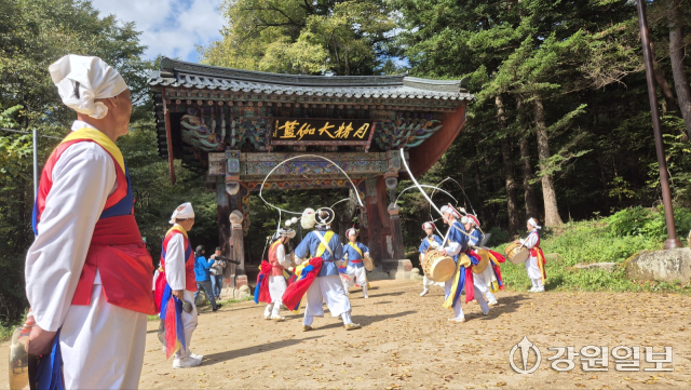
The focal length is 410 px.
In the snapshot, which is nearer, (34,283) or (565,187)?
(34,283)

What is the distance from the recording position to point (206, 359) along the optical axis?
5.55m

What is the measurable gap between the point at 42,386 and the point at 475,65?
1748cm

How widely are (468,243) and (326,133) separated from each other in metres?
6.65

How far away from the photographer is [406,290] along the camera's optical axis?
1136cm

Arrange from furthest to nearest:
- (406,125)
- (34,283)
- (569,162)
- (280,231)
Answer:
(569,162)
(406,125)
(280,231)
(34,283)

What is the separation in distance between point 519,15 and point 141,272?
17.5 meters

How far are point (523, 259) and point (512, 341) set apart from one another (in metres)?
4.21

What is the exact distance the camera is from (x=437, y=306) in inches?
334

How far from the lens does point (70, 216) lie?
1.59 m

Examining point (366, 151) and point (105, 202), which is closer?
point (105, 202)

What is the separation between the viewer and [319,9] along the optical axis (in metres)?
23.1

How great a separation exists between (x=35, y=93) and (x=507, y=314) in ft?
53.6

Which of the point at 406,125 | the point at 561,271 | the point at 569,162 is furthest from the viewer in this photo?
the point at 569,162

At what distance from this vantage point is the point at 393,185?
44.1 feet

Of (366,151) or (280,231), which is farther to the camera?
(366,151)

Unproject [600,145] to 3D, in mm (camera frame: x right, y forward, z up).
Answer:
(10669, 17109, 2075)

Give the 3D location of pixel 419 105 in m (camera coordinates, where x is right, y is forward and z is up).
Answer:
(2.24, 12.42, 2.72)

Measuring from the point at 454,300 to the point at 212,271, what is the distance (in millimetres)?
7114

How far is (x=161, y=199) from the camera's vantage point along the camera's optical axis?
60.7 ft

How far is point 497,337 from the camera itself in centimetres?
545

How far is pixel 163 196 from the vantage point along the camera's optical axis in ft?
60.6

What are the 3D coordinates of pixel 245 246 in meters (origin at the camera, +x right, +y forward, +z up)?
(-5.76, 23.62, -2.99)
